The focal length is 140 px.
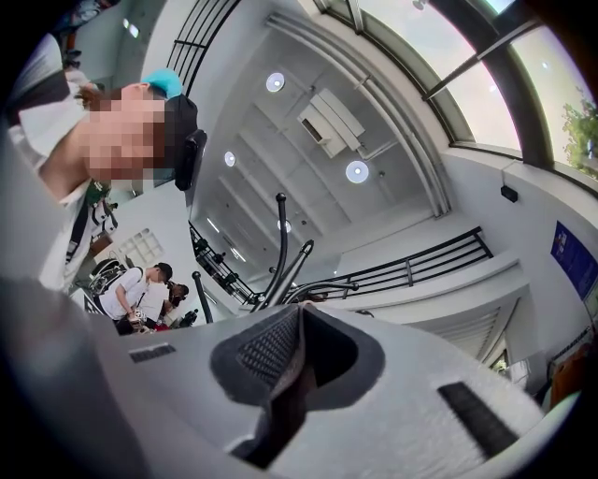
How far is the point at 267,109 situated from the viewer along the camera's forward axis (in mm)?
3820

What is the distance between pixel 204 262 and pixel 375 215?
23.735ft

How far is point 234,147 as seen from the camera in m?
5.211

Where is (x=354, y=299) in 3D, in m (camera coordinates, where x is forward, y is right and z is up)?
(2.114, 0.890, -1.061)

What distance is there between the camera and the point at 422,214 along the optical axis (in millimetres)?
2772

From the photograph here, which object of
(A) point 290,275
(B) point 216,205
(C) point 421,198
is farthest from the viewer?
(B) point 216,205

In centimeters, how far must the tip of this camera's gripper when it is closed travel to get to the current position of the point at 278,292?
16.7

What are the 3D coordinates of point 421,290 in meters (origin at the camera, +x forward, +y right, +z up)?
(1.379, 1.519, -0.693)

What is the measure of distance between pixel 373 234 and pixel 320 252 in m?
2.104

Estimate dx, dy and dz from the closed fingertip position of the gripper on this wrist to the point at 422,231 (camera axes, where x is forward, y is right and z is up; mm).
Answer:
(2425, 2692, 128)

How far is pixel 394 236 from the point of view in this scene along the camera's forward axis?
318.2 cm

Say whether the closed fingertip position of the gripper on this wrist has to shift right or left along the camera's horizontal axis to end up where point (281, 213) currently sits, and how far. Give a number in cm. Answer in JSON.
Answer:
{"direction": "left", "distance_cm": 3.2}

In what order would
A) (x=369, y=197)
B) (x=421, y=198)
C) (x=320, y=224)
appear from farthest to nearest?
(x=320, y=224), (x=369, y=197), (x=421, y=198)

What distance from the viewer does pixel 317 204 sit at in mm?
5156

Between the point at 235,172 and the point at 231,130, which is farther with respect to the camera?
the point at 235,172

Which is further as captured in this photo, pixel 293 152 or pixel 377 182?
pixel 293 152

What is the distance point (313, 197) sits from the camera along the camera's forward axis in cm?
506.3

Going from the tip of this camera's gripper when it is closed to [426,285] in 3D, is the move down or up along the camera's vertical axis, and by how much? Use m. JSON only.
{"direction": "down", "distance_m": 0.585}

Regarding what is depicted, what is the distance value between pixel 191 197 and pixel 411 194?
1015.1cm

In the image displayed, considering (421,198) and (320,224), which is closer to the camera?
(421,198)

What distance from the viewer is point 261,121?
4154 millimetres

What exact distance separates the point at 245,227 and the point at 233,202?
151.6cm

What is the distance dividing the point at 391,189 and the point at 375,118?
6.327 feet

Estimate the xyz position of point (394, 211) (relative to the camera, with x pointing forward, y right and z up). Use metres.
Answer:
(3.659, 2.760, 0.674)

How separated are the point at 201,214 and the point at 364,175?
388.72 inches

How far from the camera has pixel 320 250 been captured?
5.338 m

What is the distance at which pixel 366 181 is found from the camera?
3805 mm
